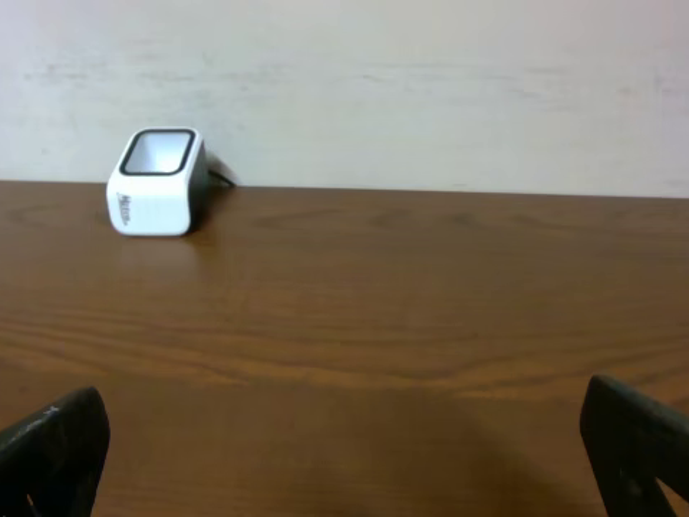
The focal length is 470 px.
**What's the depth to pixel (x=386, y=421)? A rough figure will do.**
11 in.

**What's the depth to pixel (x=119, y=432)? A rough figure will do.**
11 in.

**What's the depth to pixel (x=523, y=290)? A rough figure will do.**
16 in.

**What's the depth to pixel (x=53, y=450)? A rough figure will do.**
3 in.

